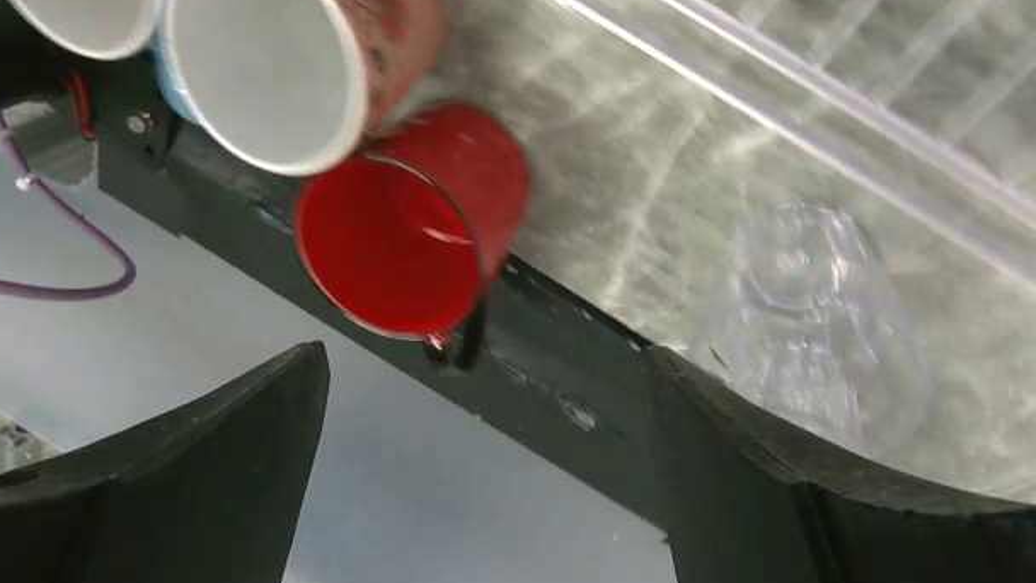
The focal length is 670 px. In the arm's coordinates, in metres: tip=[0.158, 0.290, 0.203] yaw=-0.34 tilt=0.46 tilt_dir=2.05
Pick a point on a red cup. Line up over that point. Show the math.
Red cup: pixel (406, 230)
Going straight down, the gripper lands at: (642, 104)
Offset right in the picture ≈ -0.108 m
Offset up in the picture ≈ -0.069 m
Picture right, in the arm's axes = (cos(yaw), sin(yaw)) = (cos(-0.34), sin(-0.34)) = (0.943, -0.333)
Picture up, in the arm's axes = (-sin(yaw), cos(yaw)) = (0.333, 0.943)
Move = offset right · picture right + offset up · picture up = -0.108 · (0.943, -0.333) + (-0.069) · (0.333, 0.943) = (-0.125, -0.029) m
Goal = tip + move = (0.158, 0.290) + (-0.125, -0.029) = (0.033, 0.261) m
Distance to move = √((-0.125)² + (-0.029)²) = 0.128 m
Lined up to begin with (within 0.02 m)? 0.128 ≥ 0.02, so no
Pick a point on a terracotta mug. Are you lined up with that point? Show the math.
Terracotta mug: pixel (299, 33)
Going straight down, the gripper lands at: (642, 104)
Offset right in the picture ≈ -0.117 m
Offset up in the picture ≈ 0.039 m
Picture right, in the arm's axes = (cos(yaw), sin(yaw)) = (cos(-0.34), sin(-0.34)) = (0.943, -0.333)
Picture up, in the arm's axes = (-sin(yaw), cos(yaw)) = (0.333, 0.943)
Move = offset right · picture right + offset up · picture up = -0.117 · (0.943, -0.333) + 0.039 · (0.333, 0.943) = (-0.097, 0.076) m
Goal = tip + move = (0.158, 0.290) + (-0.097, 0.076) = (0.061, 0.366) m
Distance to move = √((-0.097)² + 0.076²) = 0.123 m
Lined up (within 0.02 m)? 0.123 ≥ 0.02, so no
